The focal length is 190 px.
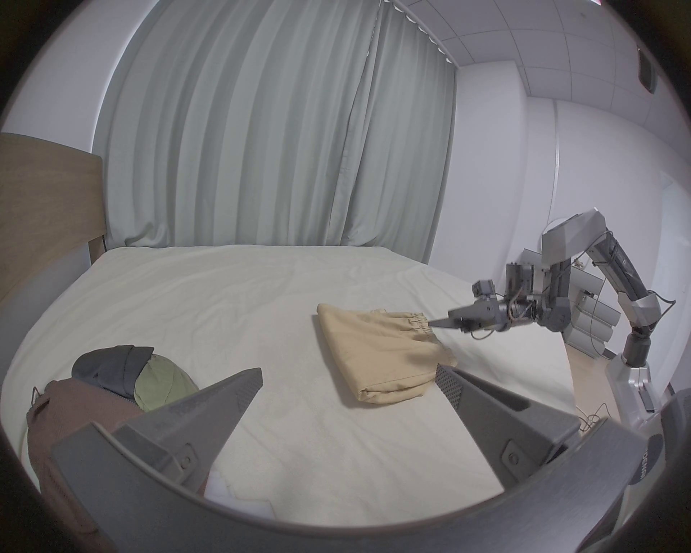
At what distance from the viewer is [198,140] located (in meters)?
0.655

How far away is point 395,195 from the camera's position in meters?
1.532

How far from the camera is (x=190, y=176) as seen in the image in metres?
0.712

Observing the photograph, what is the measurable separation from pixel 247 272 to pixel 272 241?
550 millimetres

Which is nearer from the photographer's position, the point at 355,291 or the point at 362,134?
the point at 355,291

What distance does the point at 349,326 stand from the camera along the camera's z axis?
1.248 feet

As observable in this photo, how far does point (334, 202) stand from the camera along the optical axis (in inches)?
49.01

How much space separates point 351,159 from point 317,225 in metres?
0.524

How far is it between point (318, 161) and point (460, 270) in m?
1.824

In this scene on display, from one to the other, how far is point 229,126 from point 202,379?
1.106 metres

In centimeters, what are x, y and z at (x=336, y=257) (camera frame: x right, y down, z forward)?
(-5.0, -10.8, 104.9)

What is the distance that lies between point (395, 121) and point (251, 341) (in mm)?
1761

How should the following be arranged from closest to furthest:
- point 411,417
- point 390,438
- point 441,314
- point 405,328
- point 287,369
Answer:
1. point 390,438
2. point 411,417
3. point 287,369
4. point 405,328
5. point 441,314

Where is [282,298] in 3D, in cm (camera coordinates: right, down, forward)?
(-17.5, 5.9, 50.7)

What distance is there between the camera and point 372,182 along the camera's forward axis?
134.2 centimetres

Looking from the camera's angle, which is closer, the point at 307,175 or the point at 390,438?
the point at 390,438

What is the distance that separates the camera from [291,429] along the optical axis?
194 millimetres

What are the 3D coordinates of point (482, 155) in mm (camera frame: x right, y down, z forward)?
(1461, -1292, 1479)

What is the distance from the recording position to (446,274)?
1124 mm

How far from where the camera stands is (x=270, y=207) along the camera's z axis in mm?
1033

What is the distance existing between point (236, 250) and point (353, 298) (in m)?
0.683

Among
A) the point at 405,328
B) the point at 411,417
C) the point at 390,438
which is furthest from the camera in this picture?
the point at 405,328

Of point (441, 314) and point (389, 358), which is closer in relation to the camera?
point (389, 358)
